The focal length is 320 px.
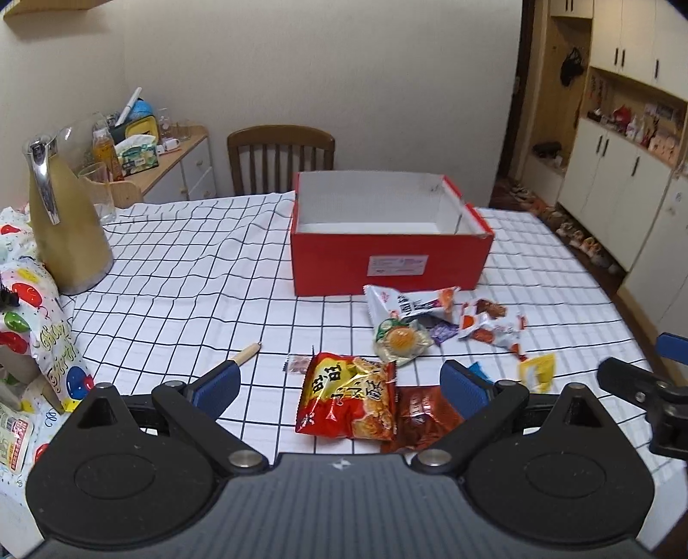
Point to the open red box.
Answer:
(389,254)

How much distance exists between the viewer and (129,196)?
26.37 inches

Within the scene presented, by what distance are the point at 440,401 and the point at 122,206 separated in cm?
82.8

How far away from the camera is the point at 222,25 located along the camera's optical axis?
846mm

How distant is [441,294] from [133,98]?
4.128 feet

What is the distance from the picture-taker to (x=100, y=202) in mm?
603

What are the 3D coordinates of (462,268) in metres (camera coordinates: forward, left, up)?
(0.445, -0.177, 0.026)

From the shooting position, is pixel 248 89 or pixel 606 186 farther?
pixel 606 186

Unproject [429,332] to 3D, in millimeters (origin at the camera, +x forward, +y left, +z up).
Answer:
(402, -115, -59)

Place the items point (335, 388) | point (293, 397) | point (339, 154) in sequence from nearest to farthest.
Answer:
point (335, 388)
point (293, 397)
point (339, 154)

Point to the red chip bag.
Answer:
(351,397)

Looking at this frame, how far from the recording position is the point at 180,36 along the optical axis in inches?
33.18

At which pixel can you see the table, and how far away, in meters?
[171, 275], 0.486 meters

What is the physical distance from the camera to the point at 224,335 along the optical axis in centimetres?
39.7

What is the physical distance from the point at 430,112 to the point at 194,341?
122.1cm

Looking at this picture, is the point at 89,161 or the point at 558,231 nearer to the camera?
the point at 89,161

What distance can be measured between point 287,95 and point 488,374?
3.854 feet

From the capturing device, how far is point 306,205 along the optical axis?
58.2cm

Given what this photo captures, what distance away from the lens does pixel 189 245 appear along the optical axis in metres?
0.55

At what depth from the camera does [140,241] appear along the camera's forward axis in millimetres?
562
